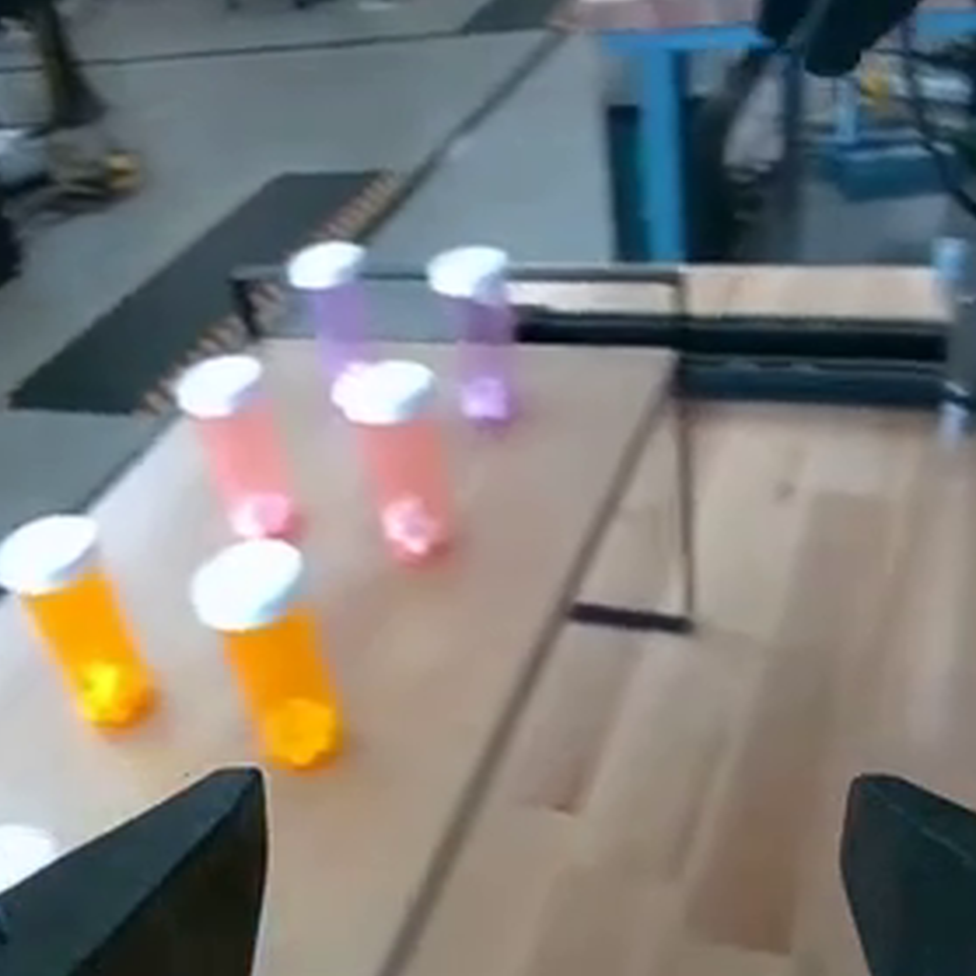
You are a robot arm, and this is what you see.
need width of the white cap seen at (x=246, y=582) 0.027 metres
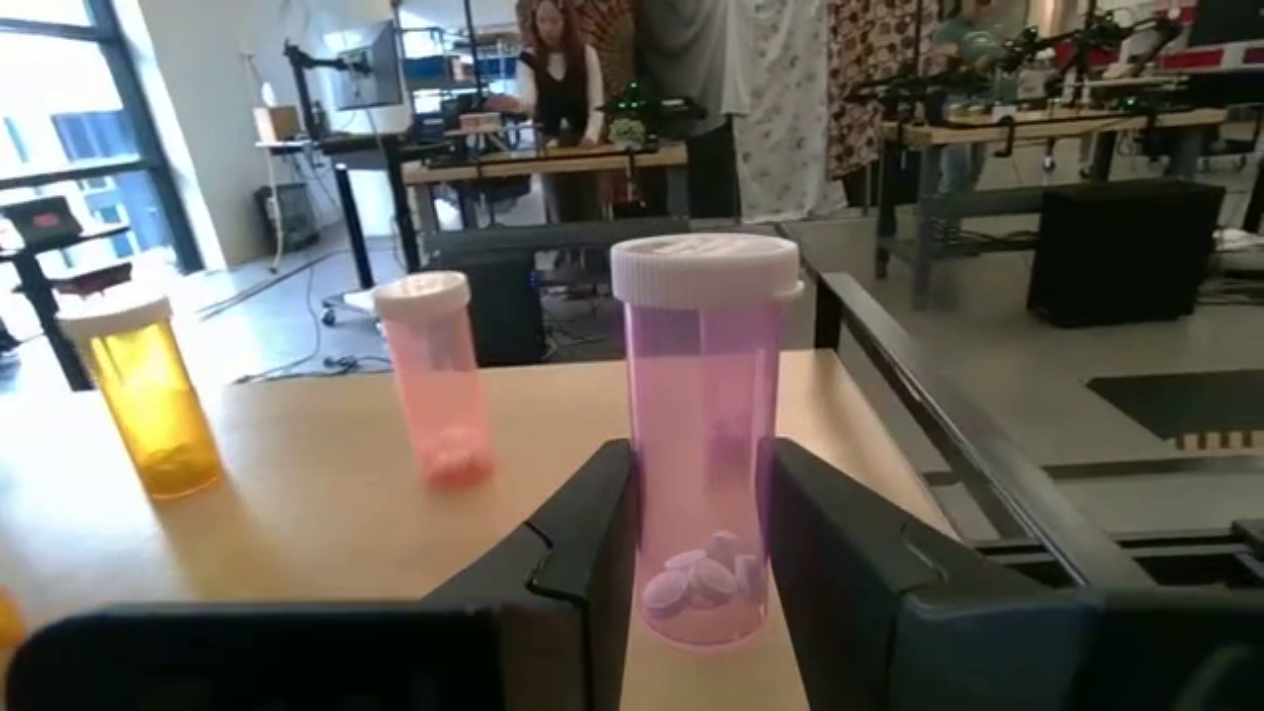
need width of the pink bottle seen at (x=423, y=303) 0.023 metres
